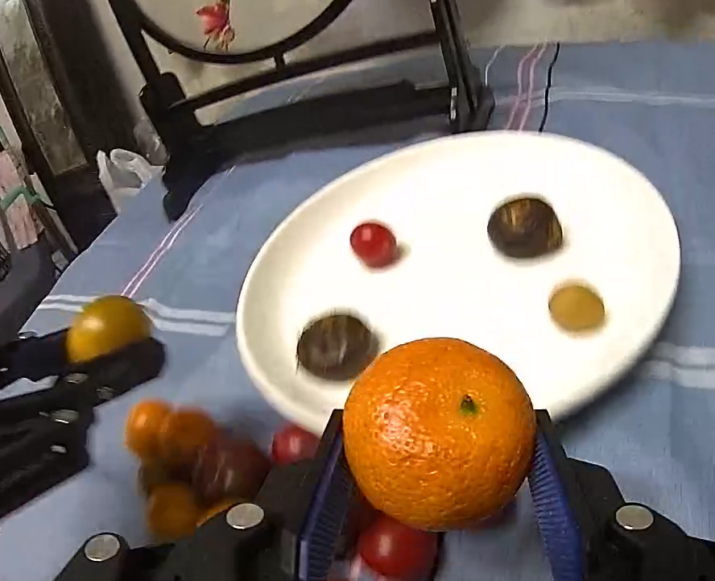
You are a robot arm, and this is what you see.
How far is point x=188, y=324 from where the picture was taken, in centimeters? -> 36.7 cm.
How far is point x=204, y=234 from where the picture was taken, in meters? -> 0.462 m.
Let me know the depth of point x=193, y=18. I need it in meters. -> 0.428 m.
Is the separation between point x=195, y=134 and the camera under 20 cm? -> No.
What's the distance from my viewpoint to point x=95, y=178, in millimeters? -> 1526 mm.
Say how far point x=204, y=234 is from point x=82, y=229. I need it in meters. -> 1.655 m.
